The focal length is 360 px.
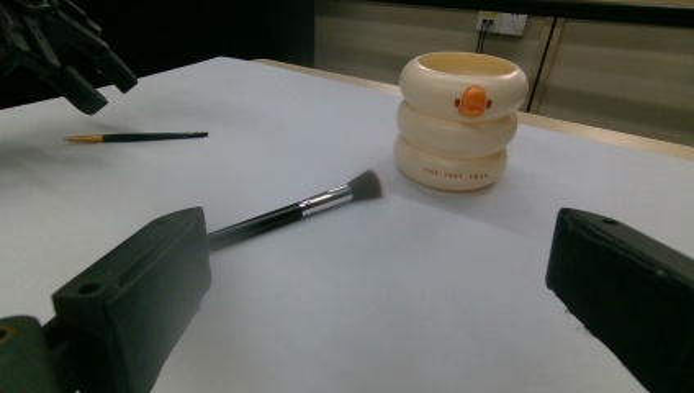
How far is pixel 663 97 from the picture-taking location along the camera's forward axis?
1201mm

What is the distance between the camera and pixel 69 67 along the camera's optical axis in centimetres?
31.3

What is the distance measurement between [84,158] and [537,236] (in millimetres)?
427

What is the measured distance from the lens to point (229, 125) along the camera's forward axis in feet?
1.403

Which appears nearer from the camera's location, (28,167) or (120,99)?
(28,167)

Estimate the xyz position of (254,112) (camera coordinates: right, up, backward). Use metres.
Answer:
(-0.120, 0.109, -0.464)

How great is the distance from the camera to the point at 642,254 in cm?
6.5

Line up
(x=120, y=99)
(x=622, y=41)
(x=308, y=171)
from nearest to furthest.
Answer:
(x=308, y=171) < (x=120, y=99) < (x=622, y=41)

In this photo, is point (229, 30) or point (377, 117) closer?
point (377, 117)

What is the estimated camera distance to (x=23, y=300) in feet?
0.704

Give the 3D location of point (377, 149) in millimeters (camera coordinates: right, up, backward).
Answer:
(32, 48, -378)

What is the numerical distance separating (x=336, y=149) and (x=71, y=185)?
0.812 ft

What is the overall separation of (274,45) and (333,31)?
0.555 m

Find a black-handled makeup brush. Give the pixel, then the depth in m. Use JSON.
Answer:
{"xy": [295, 212], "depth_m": 0.273}

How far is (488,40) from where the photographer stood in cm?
139.2

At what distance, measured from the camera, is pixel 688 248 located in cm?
25.5

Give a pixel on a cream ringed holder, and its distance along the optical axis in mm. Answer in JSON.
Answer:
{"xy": [464, 118], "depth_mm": 268}

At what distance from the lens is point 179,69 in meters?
0.620

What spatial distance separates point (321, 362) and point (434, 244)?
0.118 metres
